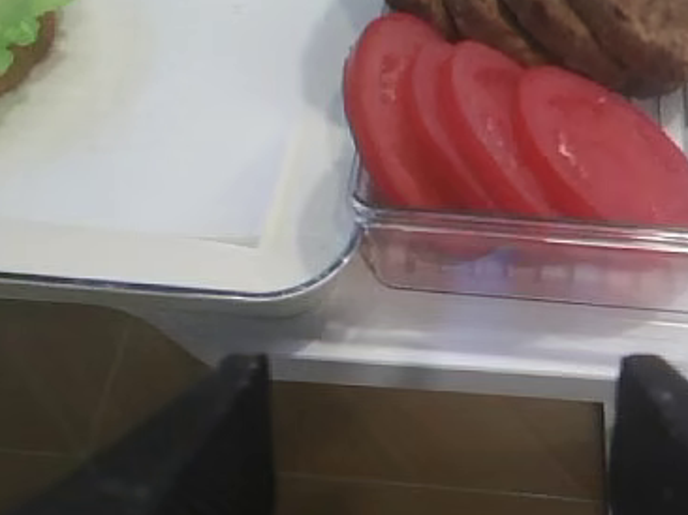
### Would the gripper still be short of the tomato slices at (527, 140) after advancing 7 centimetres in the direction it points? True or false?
True

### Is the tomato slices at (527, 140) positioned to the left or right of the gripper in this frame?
right

